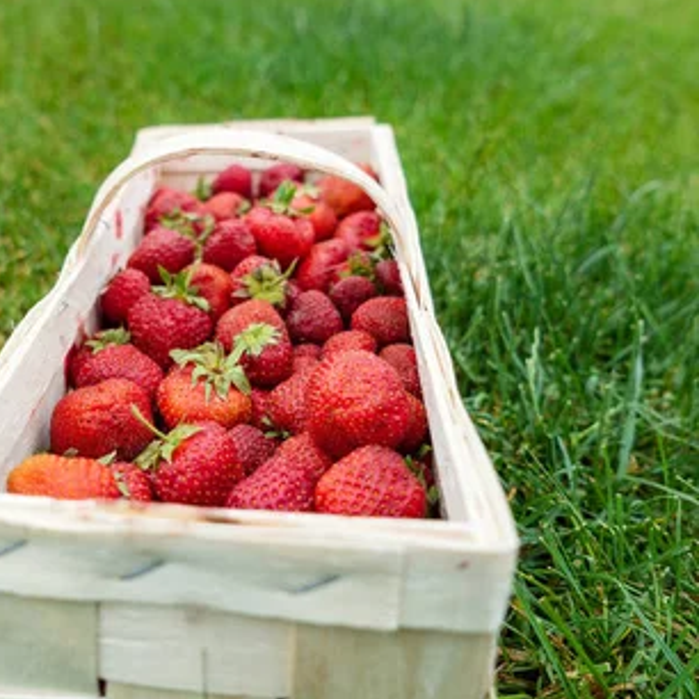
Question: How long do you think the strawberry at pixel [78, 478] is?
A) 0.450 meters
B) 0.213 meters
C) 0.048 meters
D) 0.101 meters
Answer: C

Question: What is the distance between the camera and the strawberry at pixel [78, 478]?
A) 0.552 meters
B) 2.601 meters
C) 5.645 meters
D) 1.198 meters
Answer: A

